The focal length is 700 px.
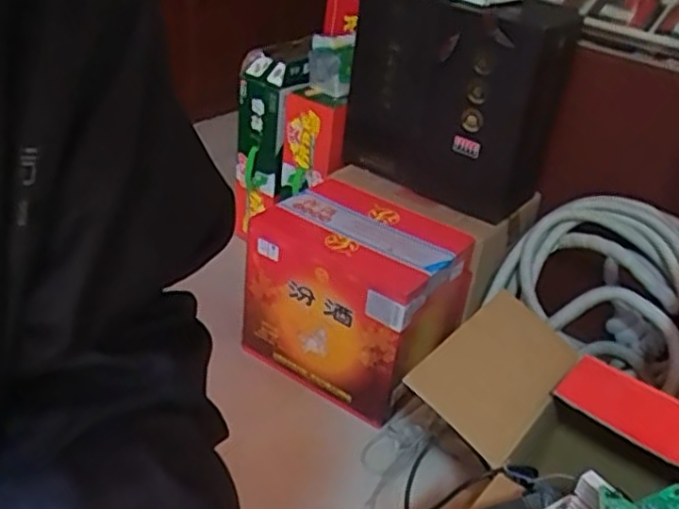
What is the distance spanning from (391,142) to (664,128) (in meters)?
0.459

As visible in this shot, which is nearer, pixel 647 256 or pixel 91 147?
pixel 91 147

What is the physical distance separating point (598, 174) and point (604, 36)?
254 millimetres

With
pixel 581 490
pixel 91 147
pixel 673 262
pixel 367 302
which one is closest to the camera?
pixel 91 147

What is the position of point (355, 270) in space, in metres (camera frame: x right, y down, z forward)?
(0.024, 0.026, 1.106)

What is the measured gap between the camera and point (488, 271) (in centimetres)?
129.1

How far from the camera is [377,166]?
4.420ft

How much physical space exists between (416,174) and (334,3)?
48.0 centimetres

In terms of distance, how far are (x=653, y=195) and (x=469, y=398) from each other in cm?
58.8

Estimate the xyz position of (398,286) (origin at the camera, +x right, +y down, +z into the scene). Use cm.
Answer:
(9.0, 4.8, 107.4)

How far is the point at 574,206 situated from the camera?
1250 mm

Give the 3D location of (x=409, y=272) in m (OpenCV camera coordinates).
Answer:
(0.109, 0.029, 1.091)

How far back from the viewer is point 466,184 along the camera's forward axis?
1.247 meters

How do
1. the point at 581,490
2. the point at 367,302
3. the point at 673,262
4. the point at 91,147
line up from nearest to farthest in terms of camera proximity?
the point at 91,147
the point at 581,490
the point at 367,302
the point at 673,262

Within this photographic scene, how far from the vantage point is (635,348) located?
1312mm

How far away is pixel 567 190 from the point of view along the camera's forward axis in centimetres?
135.9

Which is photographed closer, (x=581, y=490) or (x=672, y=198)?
(x=581, y=490)

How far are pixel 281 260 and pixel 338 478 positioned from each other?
361 millimetres

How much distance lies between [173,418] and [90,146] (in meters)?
0.125

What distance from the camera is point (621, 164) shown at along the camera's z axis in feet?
3.998

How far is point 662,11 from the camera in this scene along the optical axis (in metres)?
1.147

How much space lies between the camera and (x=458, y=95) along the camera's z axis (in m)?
1.187
